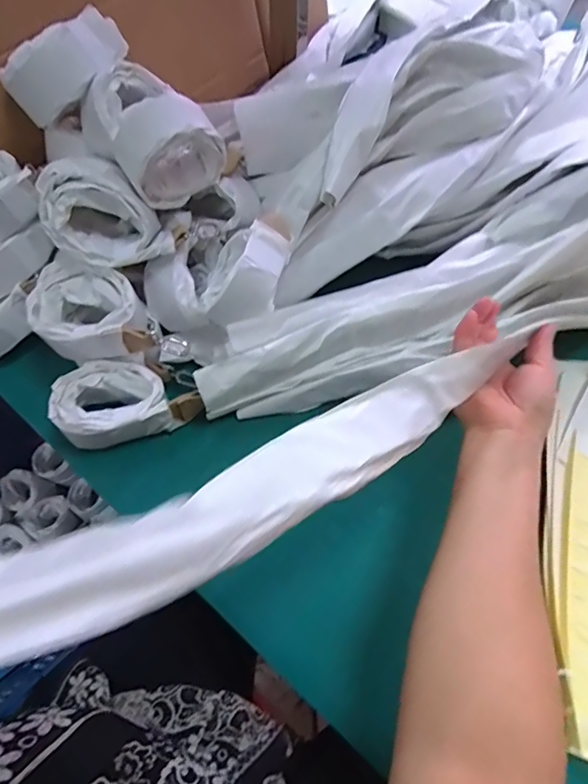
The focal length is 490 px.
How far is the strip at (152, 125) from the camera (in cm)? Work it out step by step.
Edge pixels: (95, 76), (213, 186)
Physical size ≈ 16.1 cm
Apparent size = √((213 - 95)² + (186 - 76)²) = 161 px
Distance from the camera = focal length × physical size / apparent size = 490 × 16.1 / 161 = 49.0 cm
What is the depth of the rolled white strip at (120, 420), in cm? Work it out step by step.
Edge pixels: (52, 423), (183, 424)
Physical size ≈ 13.0 cm
Apparent size = √((183 - 52)² + (424 - 423)²) = 131 px
Distance from the camera = focal length × physical size / apparent size = 490 × 13.0 / 131 = 48.6 cm
